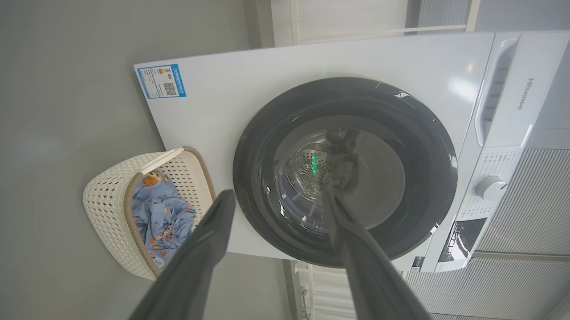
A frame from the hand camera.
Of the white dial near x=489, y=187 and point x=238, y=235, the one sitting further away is point x=238, y=235.
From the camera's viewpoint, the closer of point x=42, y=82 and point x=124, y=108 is point x=42, y=82.
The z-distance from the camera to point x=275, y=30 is 99.2 centimetres.
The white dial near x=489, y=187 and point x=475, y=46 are 28.0 centimetres apart.
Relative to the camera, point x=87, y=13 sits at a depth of 39.1 centimetres.
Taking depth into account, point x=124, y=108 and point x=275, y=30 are 76.0 centimetres apart.
